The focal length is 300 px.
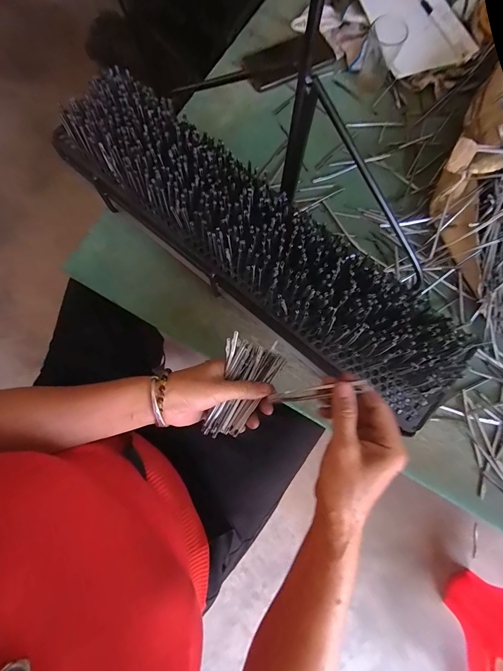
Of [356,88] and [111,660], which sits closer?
[111,660]

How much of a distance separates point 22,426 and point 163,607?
19.9cm

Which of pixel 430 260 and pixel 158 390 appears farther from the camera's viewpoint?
pixel 430 260

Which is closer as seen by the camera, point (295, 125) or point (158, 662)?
point (158, 662)

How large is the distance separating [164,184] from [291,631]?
1.571 feet

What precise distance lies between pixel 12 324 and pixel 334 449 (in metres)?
1.310

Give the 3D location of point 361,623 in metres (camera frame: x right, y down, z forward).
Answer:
(0.334, 0.876, 0.911)

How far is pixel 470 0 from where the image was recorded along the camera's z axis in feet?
1.898

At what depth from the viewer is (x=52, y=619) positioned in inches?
7.07

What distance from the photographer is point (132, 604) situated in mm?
213

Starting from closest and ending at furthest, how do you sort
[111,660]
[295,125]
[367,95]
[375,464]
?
1. [111,660]
2. [375,464]
3. [295,125]
4. [367,95]

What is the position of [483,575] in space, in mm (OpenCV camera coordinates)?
(692, 715, 894)

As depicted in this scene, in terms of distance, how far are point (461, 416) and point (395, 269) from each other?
0.763 ft

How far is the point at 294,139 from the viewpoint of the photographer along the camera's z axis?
12.35 inches

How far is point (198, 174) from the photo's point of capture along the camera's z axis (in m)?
0.359

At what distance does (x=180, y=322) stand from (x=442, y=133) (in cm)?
55.8

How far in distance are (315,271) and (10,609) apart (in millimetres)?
351

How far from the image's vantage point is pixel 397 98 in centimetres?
54.2

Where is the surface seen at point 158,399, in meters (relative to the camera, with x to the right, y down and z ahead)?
(-0.094, 0.064, 0.301)

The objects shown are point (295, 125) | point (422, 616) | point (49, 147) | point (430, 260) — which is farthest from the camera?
point (49, 147)

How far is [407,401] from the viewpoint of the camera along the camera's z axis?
343mm

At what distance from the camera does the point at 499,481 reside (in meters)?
0.403

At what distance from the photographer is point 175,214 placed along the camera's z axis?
36.3 centimetres
